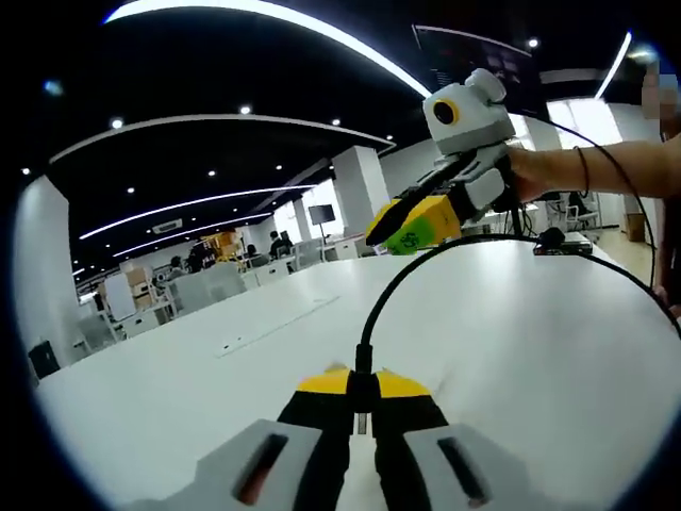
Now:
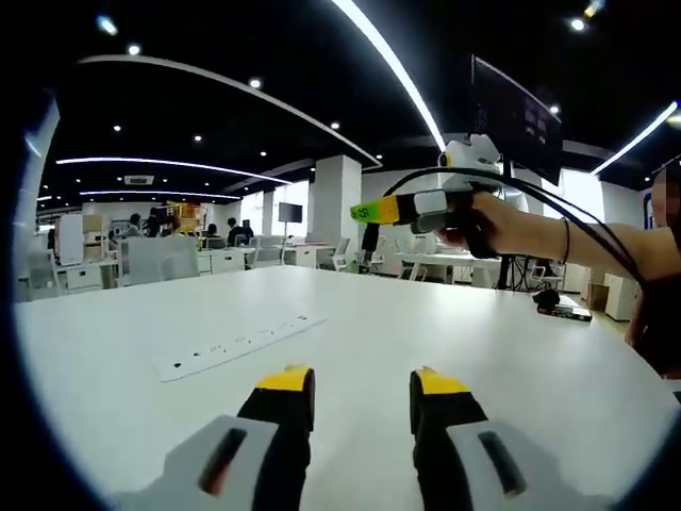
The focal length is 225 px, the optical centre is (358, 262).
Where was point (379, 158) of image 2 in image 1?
[389, 138]
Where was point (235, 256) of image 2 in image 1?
[278, 267]
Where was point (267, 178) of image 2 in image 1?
[291, 188]
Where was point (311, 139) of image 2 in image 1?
[319, 141]
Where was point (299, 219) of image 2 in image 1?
[332, 218]
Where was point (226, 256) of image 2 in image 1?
[270, 269]
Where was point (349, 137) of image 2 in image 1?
[354, 128]
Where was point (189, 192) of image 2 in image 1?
[220, 222]
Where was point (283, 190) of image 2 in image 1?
[310, 193]
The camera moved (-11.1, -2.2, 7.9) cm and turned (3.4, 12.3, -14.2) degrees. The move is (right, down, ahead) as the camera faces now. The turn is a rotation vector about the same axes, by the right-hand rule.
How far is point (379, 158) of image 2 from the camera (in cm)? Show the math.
Same point in image 1: (389, 138)
Lens distortion: too large to triangulate
Depth ~ 468.6 cm
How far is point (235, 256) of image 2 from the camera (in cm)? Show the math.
Same point in image 1: (278, 267)
Lens distortion: too large to triangulate
Depth ~ 208.3 cm
